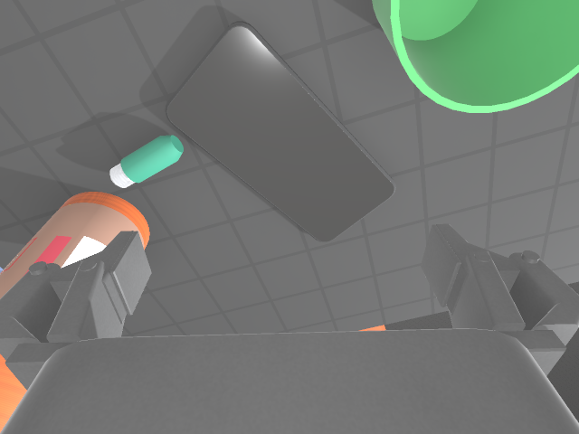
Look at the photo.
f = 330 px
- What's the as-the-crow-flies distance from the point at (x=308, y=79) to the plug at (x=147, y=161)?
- Around 11.5 centimetres.
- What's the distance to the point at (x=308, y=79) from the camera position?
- Around 20.8 centimetres.
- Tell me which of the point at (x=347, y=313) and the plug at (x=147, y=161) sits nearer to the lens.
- The plug at (x=147, y=161).
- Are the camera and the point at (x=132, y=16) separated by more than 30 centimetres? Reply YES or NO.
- NO.
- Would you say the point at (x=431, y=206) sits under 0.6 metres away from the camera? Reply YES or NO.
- YES.
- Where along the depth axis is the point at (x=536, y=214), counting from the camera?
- Around 28.0 centimetres.
